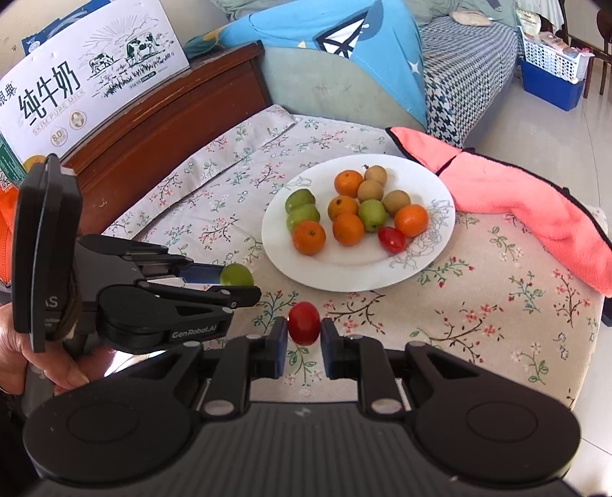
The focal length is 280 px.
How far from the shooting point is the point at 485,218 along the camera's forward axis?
0.255m

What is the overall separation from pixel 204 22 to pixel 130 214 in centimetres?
69.0

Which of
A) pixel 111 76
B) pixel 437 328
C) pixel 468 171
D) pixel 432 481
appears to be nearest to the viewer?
pixel 432 481

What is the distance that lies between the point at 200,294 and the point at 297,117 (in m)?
0.436

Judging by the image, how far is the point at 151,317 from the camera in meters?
0.129

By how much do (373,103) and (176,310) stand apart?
413 mm

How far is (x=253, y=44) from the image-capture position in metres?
0.421

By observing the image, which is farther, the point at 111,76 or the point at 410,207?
the point at 111,76

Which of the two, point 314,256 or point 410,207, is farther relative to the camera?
point 314,256

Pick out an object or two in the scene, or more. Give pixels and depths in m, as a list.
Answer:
- cherry tomato (304,323): 0.135 m

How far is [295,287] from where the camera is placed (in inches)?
10.39

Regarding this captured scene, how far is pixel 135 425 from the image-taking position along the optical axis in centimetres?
4.4

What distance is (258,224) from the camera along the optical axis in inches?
13.19

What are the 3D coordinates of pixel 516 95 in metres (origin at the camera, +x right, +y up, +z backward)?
(1.193, 0.900, -1.037)

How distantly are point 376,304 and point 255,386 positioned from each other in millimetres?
121

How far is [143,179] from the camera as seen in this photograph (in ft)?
1.327

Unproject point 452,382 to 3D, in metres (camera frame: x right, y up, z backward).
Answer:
(0.039, -0.032, -0.061)

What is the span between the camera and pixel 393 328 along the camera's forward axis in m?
0.213
